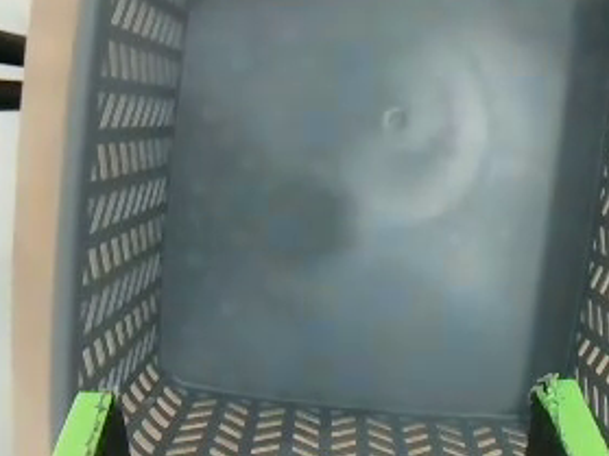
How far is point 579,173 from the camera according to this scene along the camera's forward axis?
0.36 metres

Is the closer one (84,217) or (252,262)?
(84,217)

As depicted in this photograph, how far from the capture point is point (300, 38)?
356 mm

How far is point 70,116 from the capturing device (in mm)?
246

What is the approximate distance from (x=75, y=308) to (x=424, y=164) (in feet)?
0.58

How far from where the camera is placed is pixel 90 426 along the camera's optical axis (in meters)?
0.13

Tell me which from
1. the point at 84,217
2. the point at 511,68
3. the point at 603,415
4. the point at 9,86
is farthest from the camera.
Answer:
the point at 9,86

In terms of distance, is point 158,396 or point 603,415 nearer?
point 603,415

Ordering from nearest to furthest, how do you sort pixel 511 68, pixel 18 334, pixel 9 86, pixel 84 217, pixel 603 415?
pixel 84 217 → pixel 603 415 → pixel 511 68 → pixel 18 334 → pixel 9 86

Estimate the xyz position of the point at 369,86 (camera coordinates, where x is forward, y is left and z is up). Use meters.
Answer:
(0.358, -0.029, 0.065)

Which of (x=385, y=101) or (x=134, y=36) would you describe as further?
(x=385, y=101)

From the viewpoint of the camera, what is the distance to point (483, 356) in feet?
1.23

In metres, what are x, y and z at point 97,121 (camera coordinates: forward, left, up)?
(0.256, 0.069, 0.035)

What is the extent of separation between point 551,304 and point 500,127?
9.0cm

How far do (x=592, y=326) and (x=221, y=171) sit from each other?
188 millimetres

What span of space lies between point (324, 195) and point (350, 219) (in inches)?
0.65

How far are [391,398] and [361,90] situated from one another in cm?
14.9

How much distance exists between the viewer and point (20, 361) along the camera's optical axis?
0.39 meters

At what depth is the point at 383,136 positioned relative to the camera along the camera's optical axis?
1.185ft

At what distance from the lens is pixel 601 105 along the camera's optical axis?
0.35 m

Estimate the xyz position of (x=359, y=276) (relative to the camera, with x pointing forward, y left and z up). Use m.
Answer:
(0.372, -0.025, -0.023)

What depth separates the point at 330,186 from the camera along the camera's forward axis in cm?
36.6
